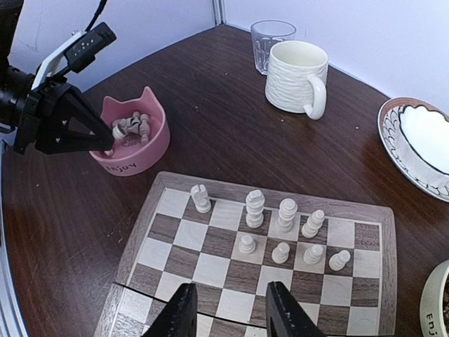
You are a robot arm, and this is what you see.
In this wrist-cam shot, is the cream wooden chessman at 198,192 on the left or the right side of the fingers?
left
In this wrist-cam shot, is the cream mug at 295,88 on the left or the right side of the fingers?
right
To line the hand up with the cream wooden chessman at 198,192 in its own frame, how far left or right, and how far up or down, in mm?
30 millimetres to the left, then 25 millimetres down
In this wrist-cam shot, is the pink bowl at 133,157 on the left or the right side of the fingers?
left
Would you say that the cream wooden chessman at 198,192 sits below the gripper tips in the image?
no
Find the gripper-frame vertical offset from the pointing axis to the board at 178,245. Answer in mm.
78 millimetres down
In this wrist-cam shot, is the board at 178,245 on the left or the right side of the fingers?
left
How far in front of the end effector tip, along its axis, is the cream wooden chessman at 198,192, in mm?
132 millimetres
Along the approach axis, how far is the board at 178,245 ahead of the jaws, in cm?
12 centimetres
